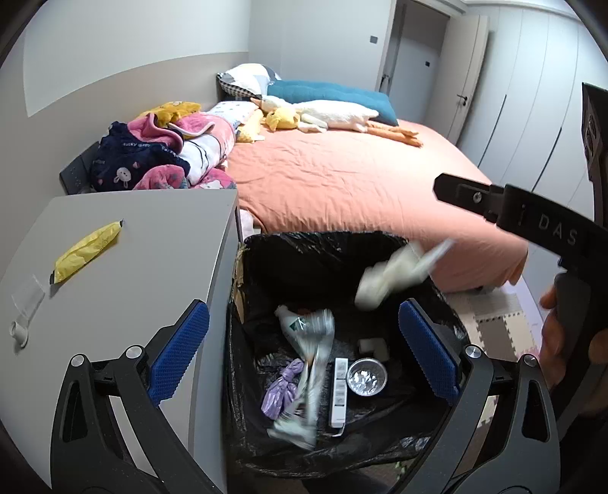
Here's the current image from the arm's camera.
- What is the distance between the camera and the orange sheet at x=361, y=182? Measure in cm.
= 95.7
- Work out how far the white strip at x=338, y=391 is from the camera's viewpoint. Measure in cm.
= 38.4
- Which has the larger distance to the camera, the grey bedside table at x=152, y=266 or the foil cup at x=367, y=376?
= foil cup
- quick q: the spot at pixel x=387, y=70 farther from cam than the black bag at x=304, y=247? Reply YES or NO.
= YES
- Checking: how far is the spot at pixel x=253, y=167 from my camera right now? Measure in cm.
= 93.5
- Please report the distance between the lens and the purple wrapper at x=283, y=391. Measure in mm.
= 389
